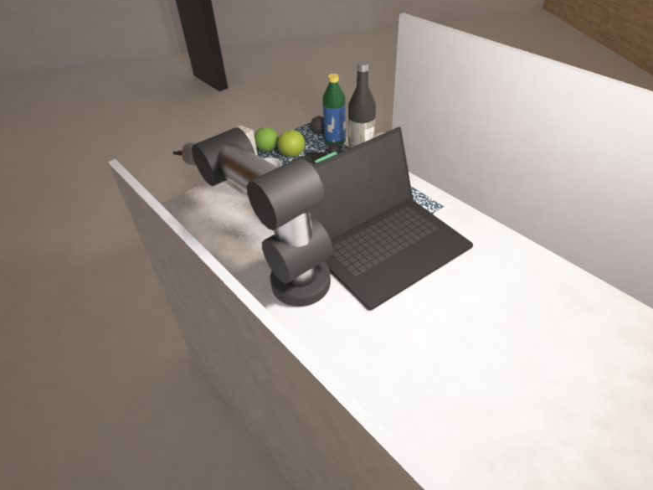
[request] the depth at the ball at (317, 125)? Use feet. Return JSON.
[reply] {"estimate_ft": 4.9}
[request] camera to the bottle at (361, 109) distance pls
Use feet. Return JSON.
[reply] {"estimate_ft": 4.2}
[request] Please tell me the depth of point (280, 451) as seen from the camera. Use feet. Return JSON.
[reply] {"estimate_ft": 4.2}
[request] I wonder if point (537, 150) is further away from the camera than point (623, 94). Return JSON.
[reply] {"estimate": true}
